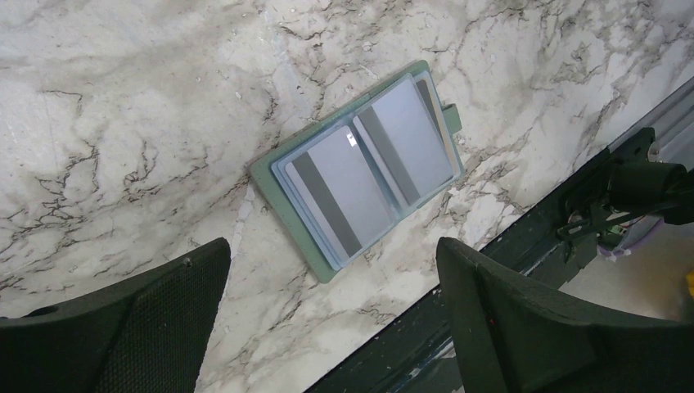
Guess how far the surface at x=195, y=170 is from the lens. Reply in plain English.
The estimated depth of the surface at x=195, y=170 from the camera is 21.2 centimetres.

Where along the depth axis is the surface at x=266, y=292, counting from the camera? Reply in plain English.
From the lens, the surface at x=266, y=292 is about 24.9 centimetres away.

Does the surface at x=309, y=237 appear closer to the camera than the surface at x=196, y=119 in this picture? Reply YES or NO.
NO

Report the depth value at the surface at x=20, y=354. Reply in plain English.
The z-distance from the camera to the surface at x=20, y=354 is 5.4 centimetres.

distance camera the surface at x=111, y=321
Reply in plain English.
In this image, the depth of the surface at x=111, y=321 is roughly 7.4 centimetres.

